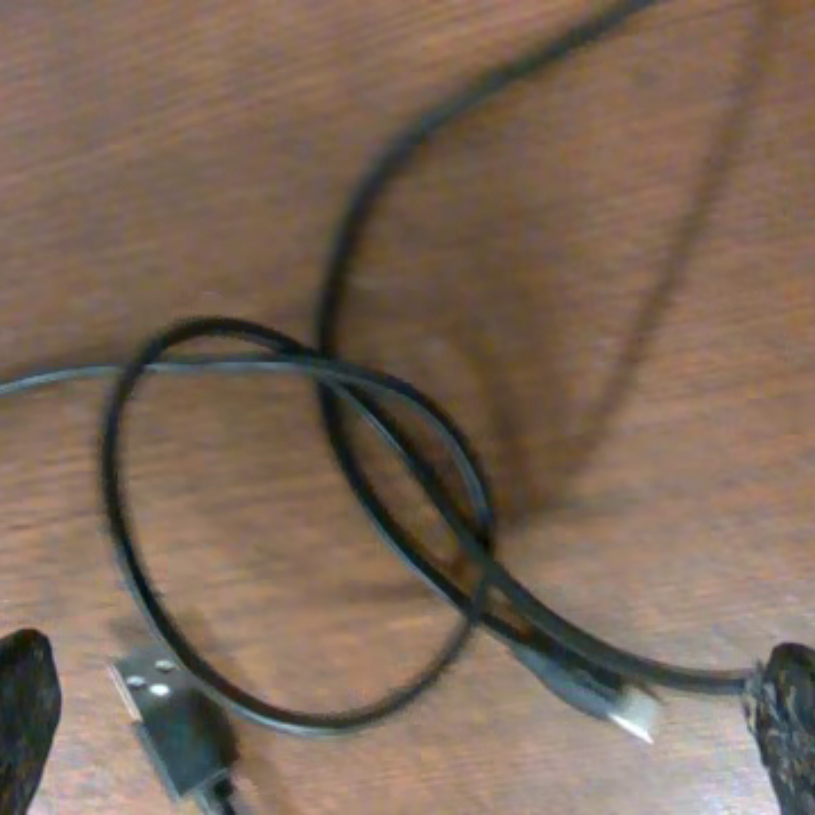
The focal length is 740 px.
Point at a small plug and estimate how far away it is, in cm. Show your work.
Position in the image: (589, 687)
Endpoints: (515, 652), (656, 720)
Size in pixels = sqrt((656 - 515)^2 + (720 - 652)^2) = 157 px
Actual size ≈ 3.0 cm
Depth = focal length * actual size / size in pixels = 740 * 3.0 / 157 = 14.1 cm
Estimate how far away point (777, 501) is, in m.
0.138
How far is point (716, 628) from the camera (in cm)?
13.9
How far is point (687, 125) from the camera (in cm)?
14.1
